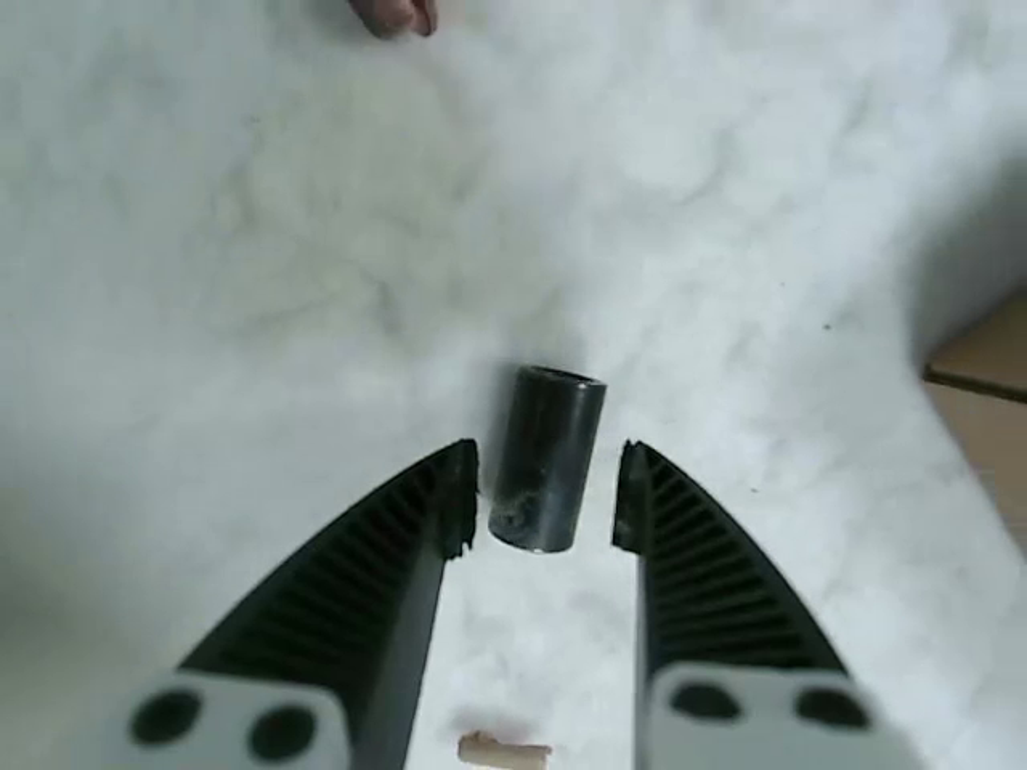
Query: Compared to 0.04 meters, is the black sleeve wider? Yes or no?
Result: no
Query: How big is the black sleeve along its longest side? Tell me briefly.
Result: Estimated 0.035 meters.
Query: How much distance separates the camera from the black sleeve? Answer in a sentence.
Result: Its depth is about 0.136 meters.
